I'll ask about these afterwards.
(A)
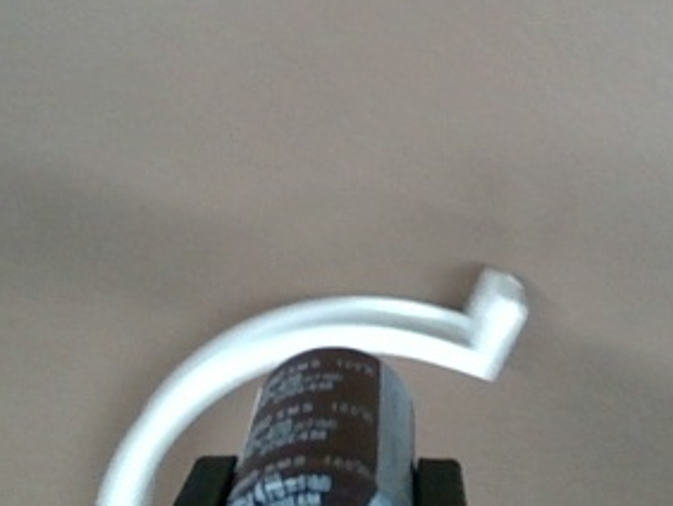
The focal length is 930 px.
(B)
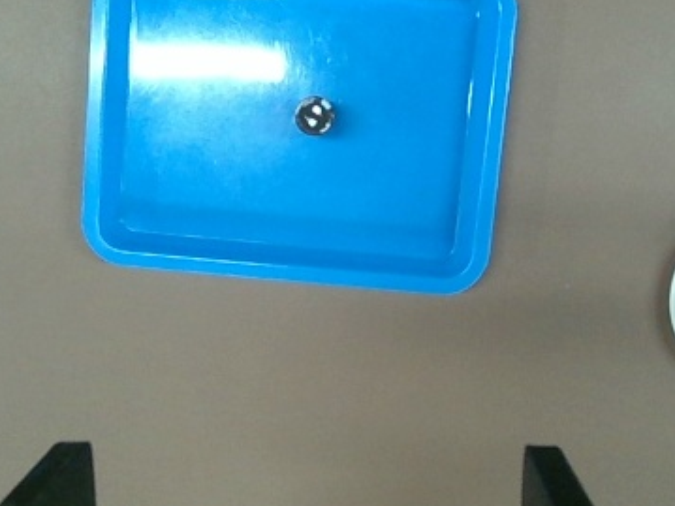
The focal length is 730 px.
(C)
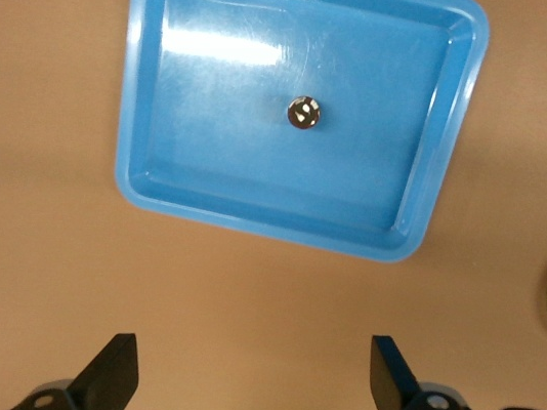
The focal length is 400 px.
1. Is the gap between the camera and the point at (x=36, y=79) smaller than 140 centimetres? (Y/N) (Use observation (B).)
Y
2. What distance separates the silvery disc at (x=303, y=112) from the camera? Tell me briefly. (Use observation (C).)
About 37.2 centimetres.
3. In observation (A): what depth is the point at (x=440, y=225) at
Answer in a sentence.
Its depth is about 27.7 centimetres.
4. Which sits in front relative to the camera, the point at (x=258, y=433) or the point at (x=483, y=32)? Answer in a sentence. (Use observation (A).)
It looks like the point at (x=258, y=433) is nearer.
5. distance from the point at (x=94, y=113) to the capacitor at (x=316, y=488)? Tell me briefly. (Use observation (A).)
~17.6 centimetres
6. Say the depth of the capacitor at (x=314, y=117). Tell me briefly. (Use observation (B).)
55.9 centimetres.
